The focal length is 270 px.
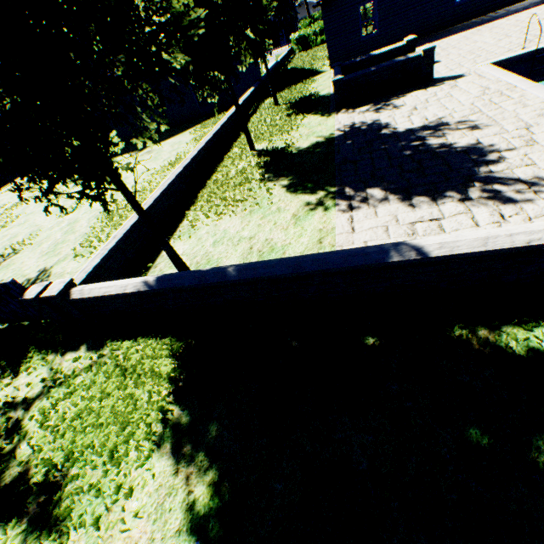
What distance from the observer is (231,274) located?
408 centimetres

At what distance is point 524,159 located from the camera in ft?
16.9

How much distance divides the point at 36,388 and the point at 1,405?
66 cm

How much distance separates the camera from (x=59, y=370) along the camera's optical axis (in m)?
4.93

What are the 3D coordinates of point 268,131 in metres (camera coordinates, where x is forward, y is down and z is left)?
(12.03, -6.22, 0.17)

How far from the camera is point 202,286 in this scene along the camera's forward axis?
4262 mm

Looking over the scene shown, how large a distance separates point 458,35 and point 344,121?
1044cm

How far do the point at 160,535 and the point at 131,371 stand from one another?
7.40ft

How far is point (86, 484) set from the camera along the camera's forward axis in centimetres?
330

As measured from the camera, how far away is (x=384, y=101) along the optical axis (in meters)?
10.1

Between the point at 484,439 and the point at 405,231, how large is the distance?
3214 millimetres

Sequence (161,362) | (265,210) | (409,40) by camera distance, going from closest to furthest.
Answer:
(161,362) → (265,210) → (409,40)

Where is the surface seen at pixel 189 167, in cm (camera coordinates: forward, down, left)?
(972, -372, 296)

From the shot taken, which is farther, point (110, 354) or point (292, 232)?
point (292, 232)

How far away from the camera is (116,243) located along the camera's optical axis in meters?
6.45

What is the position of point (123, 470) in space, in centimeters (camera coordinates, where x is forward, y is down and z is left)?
(330, 241, 180)

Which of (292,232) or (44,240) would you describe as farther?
(44,240)

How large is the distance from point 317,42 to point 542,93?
34.1m

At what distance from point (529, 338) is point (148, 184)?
1297cm

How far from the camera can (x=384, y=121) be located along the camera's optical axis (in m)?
8.67

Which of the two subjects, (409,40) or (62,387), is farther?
(409,40)

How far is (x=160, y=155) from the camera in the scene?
15562mm

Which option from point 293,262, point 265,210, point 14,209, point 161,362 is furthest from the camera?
point 14,209
